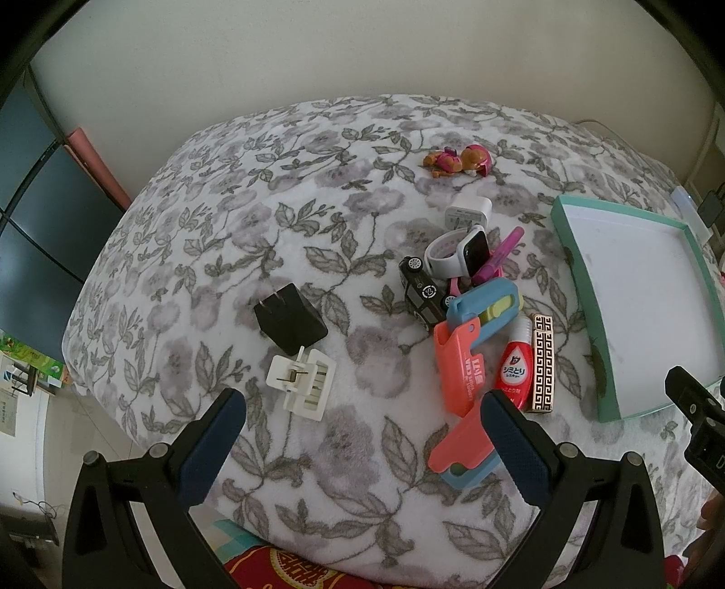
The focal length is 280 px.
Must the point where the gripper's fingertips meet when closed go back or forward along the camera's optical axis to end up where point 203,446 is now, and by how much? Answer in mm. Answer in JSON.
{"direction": "back", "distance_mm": 61}

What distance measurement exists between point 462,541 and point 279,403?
0.620ft

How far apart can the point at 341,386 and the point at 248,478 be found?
11.9 centimetres

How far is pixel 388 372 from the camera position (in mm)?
217

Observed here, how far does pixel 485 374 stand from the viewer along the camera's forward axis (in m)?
0.20

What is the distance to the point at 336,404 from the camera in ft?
0.70

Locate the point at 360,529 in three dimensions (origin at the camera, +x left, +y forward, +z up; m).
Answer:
(0.000, 0.164, -0.166)

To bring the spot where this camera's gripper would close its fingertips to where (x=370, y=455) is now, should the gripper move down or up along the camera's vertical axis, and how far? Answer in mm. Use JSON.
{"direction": "down", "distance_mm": 74}

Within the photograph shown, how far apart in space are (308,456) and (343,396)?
5.7 cm

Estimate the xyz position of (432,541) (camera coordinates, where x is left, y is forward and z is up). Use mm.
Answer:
(-54, 151, -172)

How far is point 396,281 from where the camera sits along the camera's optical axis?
0.825ft

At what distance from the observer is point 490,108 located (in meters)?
0.37

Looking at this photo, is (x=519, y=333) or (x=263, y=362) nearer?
(x=519, y=333)

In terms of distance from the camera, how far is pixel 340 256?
27.5 cm

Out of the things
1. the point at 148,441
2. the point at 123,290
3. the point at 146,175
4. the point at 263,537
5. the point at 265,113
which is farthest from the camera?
the point at 146,175

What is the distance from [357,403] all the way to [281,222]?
0.740 ft

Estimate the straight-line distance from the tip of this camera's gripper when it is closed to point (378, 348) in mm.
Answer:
98

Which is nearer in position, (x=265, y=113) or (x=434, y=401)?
(x=434, y=401)

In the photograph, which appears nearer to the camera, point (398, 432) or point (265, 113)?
point (398, 432)

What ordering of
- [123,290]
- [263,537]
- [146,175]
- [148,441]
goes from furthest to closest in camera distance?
[146,175] > [123,290] > [148,441] > [263,537]

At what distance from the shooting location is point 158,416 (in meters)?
0.23

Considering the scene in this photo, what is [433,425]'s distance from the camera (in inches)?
7.59

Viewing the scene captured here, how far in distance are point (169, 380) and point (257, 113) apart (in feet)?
2.04

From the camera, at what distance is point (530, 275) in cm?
22.8

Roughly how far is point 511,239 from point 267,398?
256 mm

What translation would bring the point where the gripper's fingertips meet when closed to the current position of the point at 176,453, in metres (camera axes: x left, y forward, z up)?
(0.055, -0.069, -0.008)

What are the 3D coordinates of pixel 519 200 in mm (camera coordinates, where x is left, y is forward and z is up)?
(-184, 267, 128)
